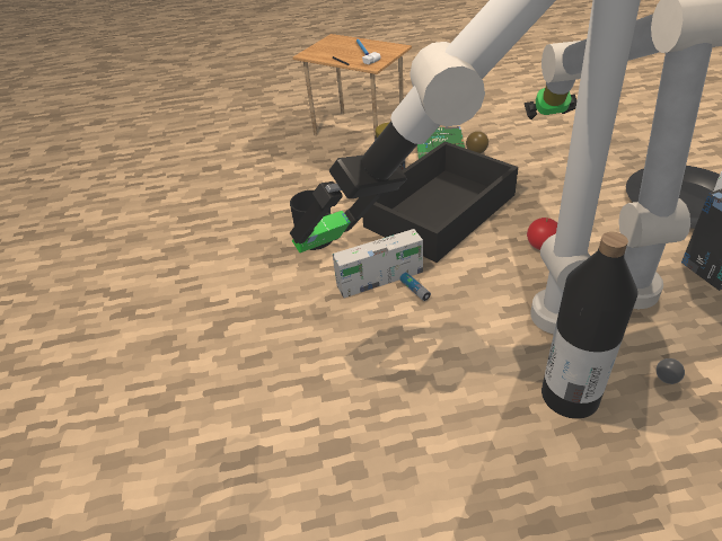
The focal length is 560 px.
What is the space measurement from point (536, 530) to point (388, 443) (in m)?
0.231

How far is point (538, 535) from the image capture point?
71.9cm

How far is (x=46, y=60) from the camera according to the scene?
7.154 ft

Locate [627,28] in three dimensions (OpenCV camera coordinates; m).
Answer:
(0.307, -0.278, 0.640)

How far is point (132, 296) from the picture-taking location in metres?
1.124

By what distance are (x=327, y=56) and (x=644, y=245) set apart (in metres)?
0.890

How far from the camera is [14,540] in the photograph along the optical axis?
77.2cm

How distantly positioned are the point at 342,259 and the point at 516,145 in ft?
2.216

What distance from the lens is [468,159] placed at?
4.294 ft

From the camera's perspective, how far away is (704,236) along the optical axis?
3.295ft

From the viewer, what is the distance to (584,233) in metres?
0.839

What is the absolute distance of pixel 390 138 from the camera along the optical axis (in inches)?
25.99

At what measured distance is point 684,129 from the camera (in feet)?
2.660

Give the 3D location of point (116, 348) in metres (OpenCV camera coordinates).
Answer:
(-0.440, 0.141, 1.022)

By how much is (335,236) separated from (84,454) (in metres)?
0.509

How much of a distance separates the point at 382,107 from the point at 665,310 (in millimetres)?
1000

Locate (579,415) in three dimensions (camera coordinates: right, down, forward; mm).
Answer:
(327, 217, 834)
